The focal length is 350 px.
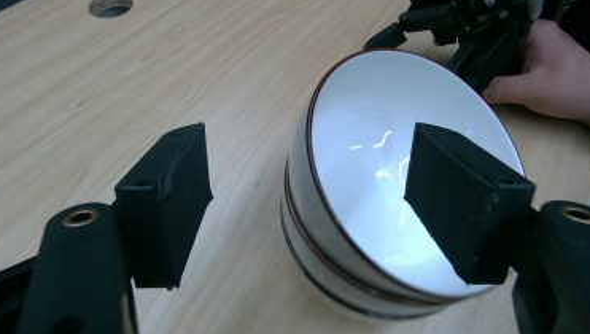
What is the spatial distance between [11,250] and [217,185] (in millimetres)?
148

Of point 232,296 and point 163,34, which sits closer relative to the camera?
point 232,296

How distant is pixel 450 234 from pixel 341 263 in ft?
0.258

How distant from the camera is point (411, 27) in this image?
1.084ft

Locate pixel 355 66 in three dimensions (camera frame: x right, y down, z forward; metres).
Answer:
(0.033, -0.055, 0.188)

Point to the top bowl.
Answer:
(396, 137)

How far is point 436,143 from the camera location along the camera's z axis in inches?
3.67

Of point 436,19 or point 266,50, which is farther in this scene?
point 266,50

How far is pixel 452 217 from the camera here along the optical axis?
87mm

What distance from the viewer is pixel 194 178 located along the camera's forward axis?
3.72 inches

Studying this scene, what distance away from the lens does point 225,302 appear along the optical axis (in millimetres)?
231

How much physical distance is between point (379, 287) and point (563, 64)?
278mm

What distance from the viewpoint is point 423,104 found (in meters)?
0.207

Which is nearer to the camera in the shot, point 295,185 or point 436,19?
point 295,185

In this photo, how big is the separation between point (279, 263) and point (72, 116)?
8.87 inches

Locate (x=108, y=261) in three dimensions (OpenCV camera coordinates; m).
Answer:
(-0.033, 0.017, 0.060)

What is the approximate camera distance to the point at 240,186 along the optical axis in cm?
27.8

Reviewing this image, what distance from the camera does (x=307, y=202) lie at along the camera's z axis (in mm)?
163
